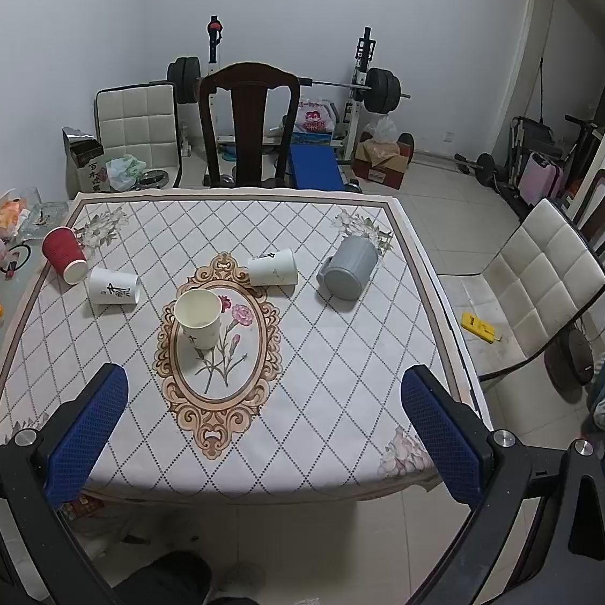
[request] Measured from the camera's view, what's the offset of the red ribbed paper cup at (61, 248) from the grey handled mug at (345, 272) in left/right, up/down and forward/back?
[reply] left: 22.3 in / up: 2.0 in / forward: 0.7 in
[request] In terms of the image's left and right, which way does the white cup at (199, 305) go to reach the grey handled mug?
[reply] right
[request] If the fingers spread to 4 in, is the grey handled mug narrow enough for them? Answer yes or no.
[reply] yes
